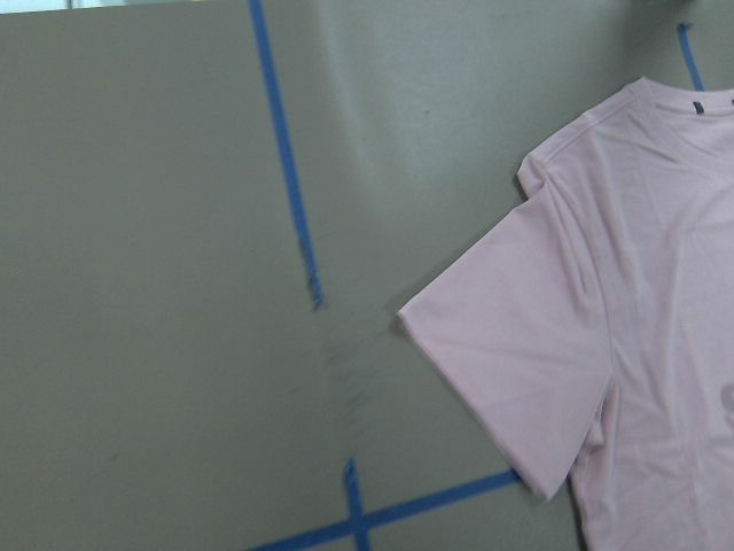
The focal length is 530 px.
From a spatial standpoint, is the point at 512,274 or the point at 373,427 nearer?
the point at 373,427

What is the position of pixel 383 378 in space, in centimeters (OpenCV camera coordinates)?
(1.1, 7.1, 38.1)

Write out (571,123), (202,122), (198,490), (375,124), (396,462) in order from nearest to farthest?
(198,490)
(396,462)
(202,122)
(375,124)
(571,123)

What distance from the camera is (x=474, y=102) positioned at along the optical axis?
444 millimetres

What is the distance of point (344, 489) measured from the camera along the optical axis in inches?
14.16

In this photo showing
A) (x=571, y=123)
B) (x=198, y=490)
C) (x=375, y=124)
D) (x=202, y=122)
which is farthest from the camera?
(x=571, y=123)

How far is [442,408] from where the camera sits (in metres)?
0.385

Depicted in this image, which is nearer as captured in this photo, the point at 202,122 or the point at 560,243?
the point at 202,122

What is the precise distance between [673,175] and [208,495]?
1.492ft

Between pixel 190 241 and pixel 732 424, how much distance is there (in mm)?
443

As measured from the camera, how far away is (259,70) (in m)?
0.412

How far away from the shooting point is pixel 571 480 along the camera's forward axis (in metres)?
0.390

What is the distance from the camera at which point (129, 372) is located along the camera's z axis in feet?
1.143

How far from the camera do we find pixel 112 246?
1.190 feet

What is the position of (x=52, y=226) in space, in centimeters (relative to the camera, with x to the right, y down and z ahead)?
(-21.2, -3.5, 35.8)

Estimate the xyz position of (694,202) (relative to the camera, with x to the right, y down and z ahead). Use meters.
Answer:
(0.286, -0.067, 0.466)

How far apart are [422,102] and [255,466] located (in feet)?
0.996

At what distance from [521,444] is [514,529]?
5.8 centimetres

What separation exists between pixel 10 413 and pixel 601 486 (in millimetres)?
405

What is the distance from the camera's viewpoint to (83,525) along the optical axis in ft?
1.065

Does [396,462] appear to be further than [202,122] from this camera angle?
No

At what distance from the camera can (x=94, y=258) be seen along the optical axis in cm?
35.9
